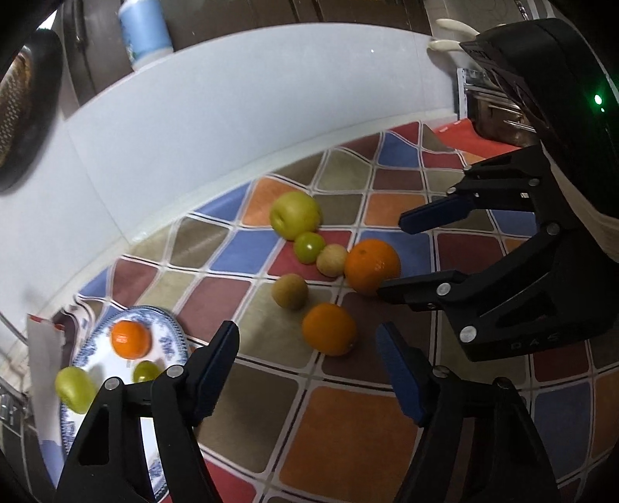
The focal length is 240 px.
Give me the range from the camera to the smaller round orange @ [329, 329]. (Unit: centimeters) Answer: It's 13.5 cm away.
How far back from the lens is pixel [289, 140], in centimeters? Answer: About 30.5 cm from the camera.
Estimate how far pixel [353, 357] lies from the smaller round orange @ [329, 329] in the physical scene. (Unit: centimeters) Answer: It comes to 2.9 cm.
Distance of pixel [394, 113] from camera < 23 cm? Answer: No.
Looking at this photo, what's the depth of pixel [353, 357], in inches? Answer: 5.6 in from the camera.
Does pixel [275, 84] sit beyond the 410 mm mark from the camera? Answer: No.
